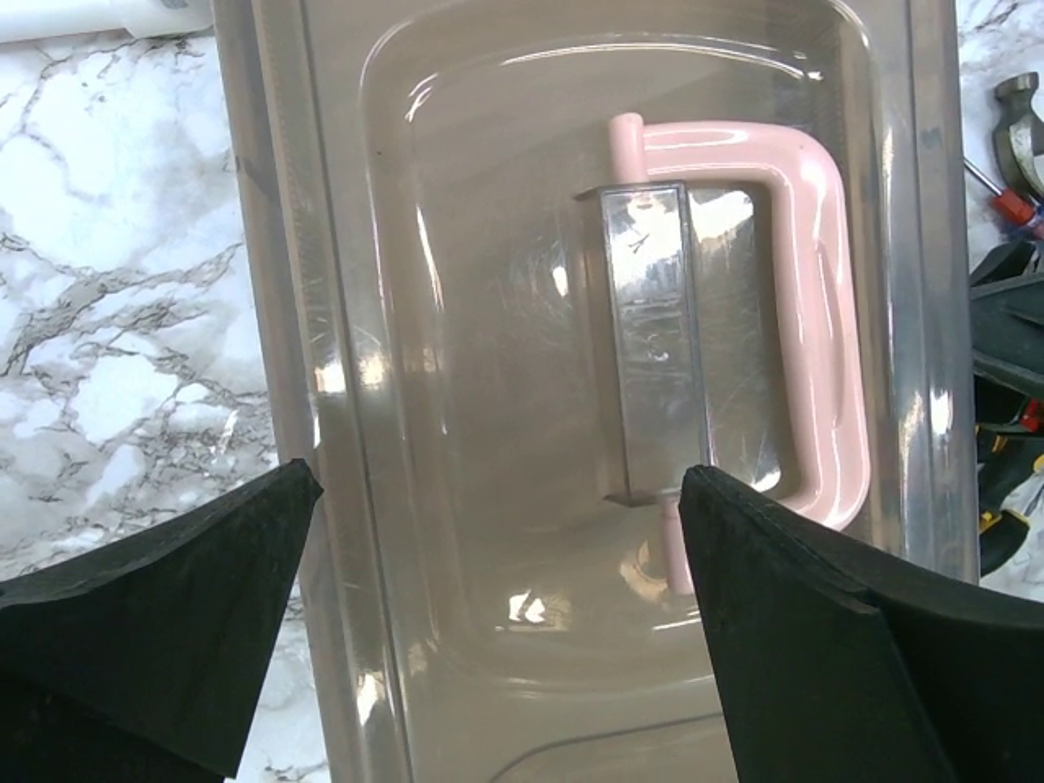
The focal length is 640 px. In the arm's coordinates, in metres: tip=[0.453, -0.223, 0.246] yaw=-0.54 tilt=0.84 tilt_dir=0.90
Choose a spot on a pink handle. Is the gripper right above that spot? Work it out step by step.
Pink handle: at (824, 328)
Spot straight below the gripper: (493, 470)
Error right in the image ≈ 0.087 m
Error up in the image ≈ 0.036 m
Image right, in the arm's axes = (cos(yaw), sin(yaw)) = (cos(-0.54), sin(-0.54)) = (0.858, -0.514)
Image up, in the arm's axes = (-sin(yaw), cos(yaw)) = (0.514, 0.858)
Move = error right × image right + error up × image up = 0.087 × (0.858, -0.514) + 0.036 × (0.514, 0.858) = (0.093, -0.014) m
New position = tip + move = (0.453, -0.223) + (0.093, -0.014) = (0.546, -0.237) m
Length of the move = √(0.093² + (-0.014)²) = 0.094 m
Lined up (within 0.02 m)? 0.094 ≥ 0.02, so no
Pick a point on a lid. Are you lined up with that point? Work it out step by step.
Lid: at (488, 490)
Spot straight below the gripper: (493, 470)
Error right in the image ≈ -0.001 m
Error up in the image ≈ -0.005 m
Image right, in the arm's axes = (cos(yaw), sin(yaw)) = (cos(-0.54), sin(-0.54)) = (0.858, -0.514)
Image up, in the arm's axes = (-sin(yaw), cos(yaw)) = (0.514, 0.858)
Move = error right × image right + error up × image up = -0.001 × (0.858, -0.514) + (-0.005) × (0.514, 0.858) = (-0.003, -0.004) m
New position = tip + move = (0.453, -0.223) + (-0.003, -0.004) = (0.450, -0.227) m
Length of the move = √((-0.003)² + (-0.004)²) = 0.005 m
Lined up (within 0.02 m)? 0.005 < 0.02, so yes
